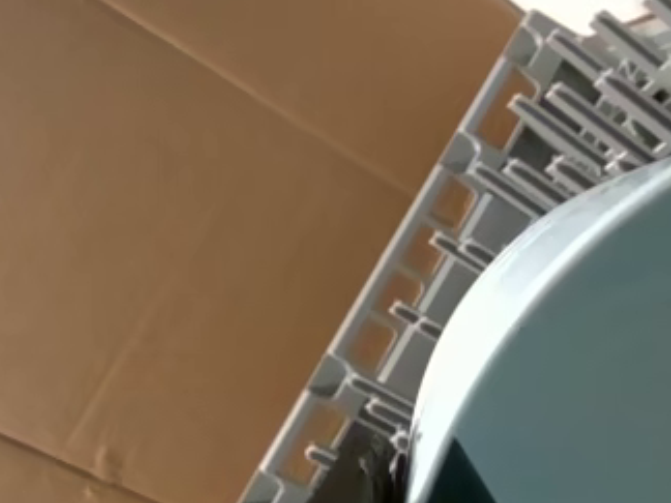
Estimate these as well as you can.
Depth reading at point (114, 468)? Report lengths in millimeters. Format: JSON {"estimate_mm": 626}
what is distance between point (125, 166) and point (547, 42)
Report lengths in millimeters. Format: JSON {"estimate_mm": 370}
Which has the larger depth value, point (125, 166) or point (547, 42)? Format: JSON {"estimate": "point (125, 166)"}
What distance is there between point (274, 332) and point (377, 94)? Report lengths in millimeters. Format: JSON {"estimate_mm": 248}
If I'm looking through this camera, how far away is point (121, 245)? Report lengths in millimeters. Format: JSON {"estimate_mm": 611}
